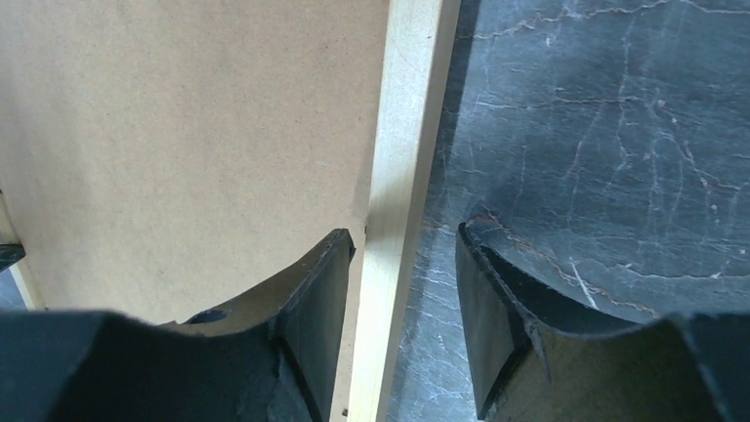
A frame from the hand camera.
[request] gripper pushed 2.6 cm where it points... still short of the brown backing board located at (188,63)? Reply YES or NO.
[reply] YES
[request] At what distance from the camera does the wood strip located at (428,33) appear? Report lengths in cm.
[reply] 12.0 cm
[request] What lateral offset do the fingertips have to make up to be aligned with the wood strip located at (428,33)? Report lengths in cm.
[reply] right 0.8 cm
[request] Determine if the brown backing board located at (188,63) is positioned left of the end effector. Reply YES or NO.
[reply] YES
